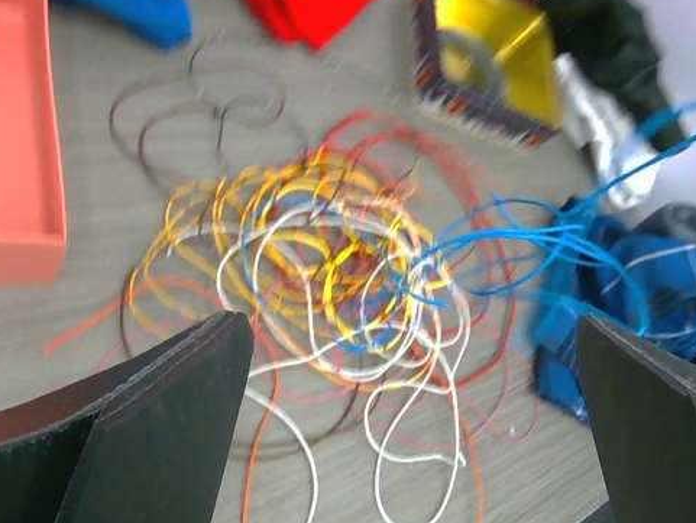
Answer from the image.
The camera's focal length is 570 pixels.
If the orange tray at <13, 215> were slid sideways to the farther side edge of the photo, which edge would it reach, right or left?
right
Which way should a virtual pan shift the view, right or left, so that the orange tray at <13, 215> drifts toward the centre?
left
